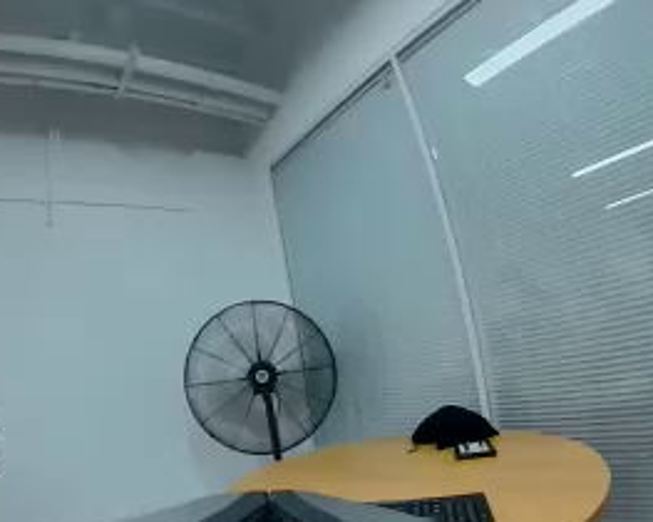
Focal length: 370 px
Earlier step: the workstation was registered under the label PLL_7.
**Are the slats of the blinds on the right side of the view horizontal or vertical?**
Horizontal

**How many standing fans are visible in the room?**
There is one standing fan visible.

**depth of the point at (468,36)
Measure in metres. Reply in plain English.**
The distance from the camera to the point at (468,36) is 1.4 m.

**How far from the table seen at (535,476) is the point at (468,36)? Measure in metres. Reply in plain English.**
The direct distance between the point at (468,36) and the table seen at (535,476) works out to 1.6 m.

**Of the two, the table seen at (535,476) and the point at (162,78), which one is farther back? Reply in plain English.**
Between the point at (162,78) and the table seen at (535,476), the one that lies farther from the camera is the point at (162,78).

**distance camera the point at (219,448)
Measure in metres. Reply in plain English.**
The camera is separated from the point at (219,448) by 1.9 m.

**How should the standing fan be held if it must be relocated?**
By its pole, with the power off

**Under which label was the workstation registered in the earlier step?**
The workstation was registered under the label PLL_7.

